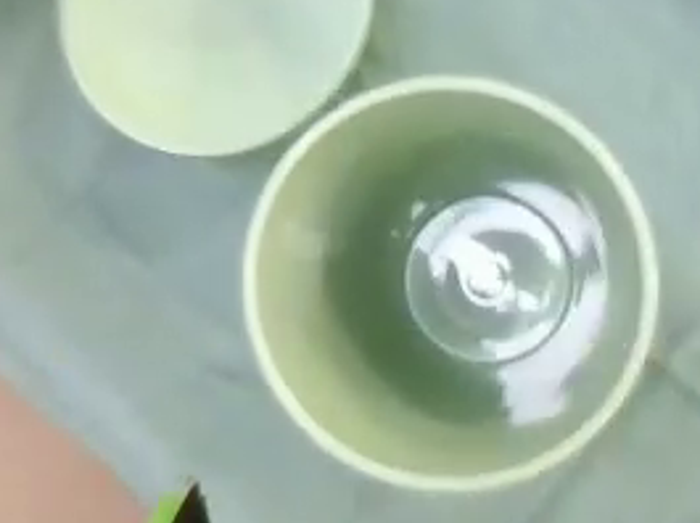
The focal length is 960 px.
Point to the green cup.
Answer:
(447, 286)

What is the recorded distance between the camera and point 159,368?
372 mm

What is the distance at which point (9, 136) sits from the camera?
389 millimetres

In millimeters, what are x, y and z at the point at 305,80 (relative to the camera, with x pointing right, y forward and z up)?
(-16, 334, 63)

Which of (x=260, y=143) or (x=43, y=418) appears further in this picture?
(x=43, y=418)

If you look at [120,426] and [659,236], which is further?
[120,426]

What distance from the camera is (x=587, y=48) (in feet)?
1.132

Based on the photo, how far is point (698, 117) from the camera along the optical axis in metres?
0.337

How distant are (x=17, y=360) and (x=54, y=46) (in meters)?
0.134

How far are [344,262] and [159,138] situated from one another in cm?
10.5

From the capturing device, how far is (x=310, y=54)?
0.334m

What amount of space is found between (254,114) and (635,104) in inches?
5.49

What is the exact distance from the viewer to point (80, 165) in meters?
0.386

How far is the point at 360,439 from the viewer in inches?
8.48

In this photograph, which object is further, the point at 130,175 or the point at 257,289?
the point at 130,175

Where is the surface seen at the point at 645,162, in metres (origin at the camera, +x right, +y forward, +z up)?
(0.109, 0.340, 0.037)

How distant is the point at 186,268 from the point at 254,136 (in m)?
0.070

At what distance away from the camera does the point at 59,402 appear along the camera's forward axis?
39.4 cm
